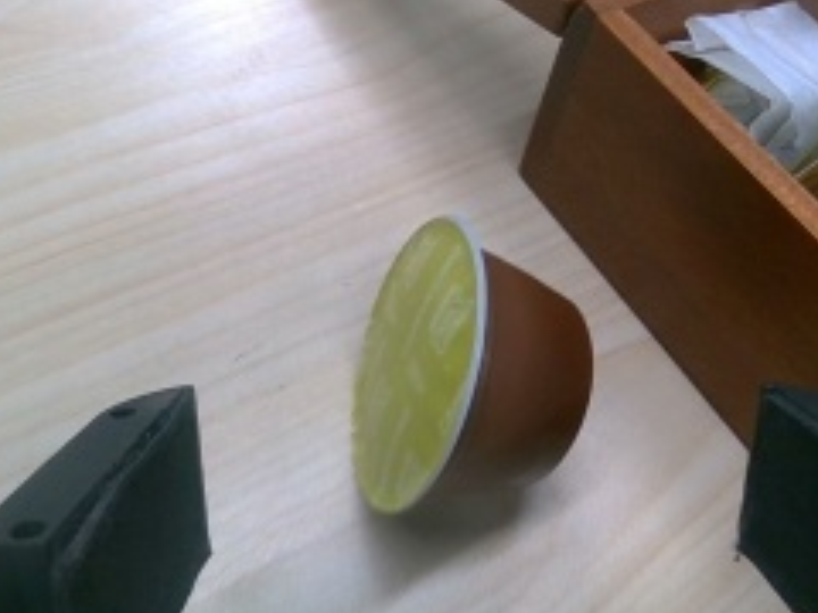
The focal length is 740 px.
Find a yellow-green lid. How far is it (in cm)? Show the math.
Location: (431, 308)
Opposite edges: (391, 514), (447, 219)
Apparent size = sqrt((447 - 391)^2 + (514 - 219)^2) = 300 px
Actual size: about 5.2 cm
Depth = focal length * actual size / apparent size = 740 * 5.2 / 300 = 12.8 cm
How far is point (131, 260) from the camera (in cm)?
16.7
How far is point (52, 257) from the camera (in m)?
0.165
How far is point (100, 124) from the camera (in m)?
0.183
